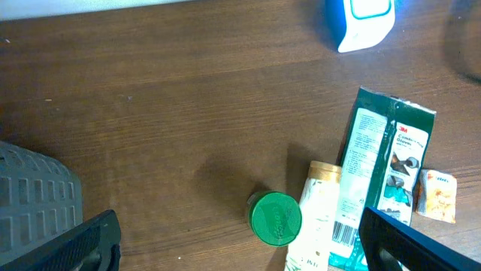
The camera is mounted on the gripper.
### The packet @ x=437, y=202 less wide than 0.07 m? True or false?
True

